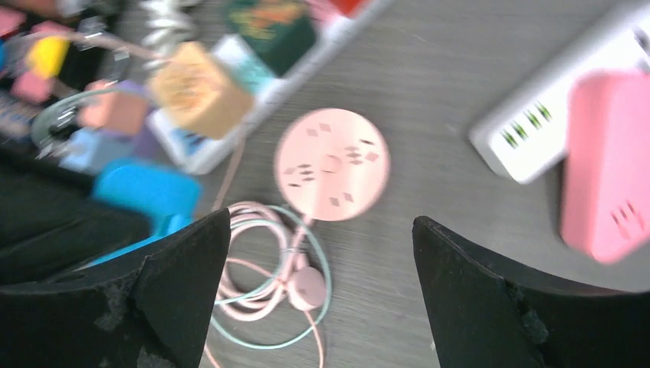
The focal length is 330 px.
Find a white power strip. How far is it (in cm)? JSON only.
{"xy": [517, 137], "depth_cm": 25.0}
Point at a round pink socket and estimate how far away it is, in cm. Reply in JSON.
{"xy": [333, 157], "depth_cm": 29.5}
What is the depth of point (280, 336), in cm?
32.4
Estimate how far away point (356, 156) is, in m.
0.290
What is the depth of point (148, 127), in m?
0.349
